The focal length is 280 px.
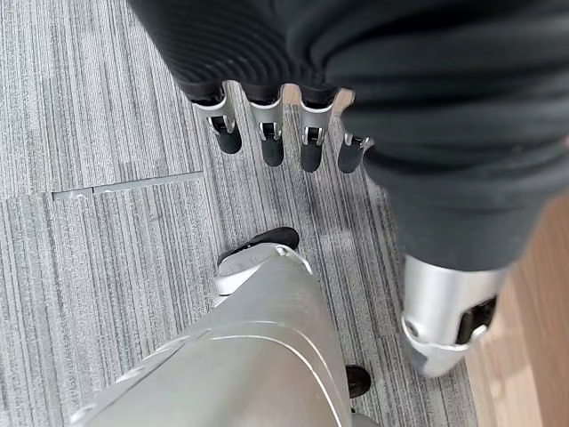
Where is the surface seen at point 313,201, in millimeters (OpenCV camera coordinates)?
(51, -62, 607)

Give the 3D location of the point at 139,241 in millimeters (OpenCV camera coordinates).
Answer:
(-305, 24, 565)

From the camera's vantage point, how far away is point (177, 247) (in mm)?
572

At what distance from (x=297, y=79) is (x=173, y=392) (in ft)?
0.339

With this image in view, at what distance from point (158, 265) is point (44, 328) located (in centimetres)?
23.6

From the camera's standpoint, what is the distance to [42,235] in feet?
1.796

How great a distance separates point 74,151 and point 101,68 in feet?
0.619

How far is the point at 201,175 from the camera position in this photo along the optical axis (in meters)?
0.589

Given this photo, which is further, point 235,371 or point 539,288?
point 539,288

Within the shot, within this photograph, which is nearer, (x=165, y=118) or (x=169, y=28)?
(x=169, y=28)

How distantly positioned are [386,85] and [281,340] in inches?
4.38

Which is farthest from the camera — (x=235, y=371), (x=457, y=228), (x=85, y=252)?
(x=85, y=252)

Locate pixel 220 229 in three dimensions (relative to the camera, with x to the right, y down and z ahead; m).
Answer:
(-0.147, 0.001, 0.583)

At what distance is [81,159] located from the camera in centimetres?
56.9

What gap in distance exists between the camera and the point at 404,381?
595 millimetres

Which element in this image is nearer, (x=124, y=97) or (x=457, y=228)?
(x=457, y=228)

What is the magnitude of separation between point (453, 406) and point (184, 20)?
78.6 cm

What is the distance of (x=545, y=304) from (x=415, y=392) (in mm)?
330

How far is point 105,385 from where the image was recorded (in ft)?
1.751

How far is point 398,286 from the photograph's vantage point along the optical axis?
24.10 inches

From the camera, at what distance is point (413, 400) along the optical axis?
0.593 m

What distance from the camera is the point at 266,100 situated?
0.130 meters

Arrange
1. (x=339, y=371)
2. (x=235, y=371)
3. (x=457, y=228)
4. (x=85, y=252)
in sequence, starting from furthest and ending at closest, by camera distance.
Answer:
(x=85, y=252)
(x=339, y=371)
(x=235, y=371)
(x=457, y=228)
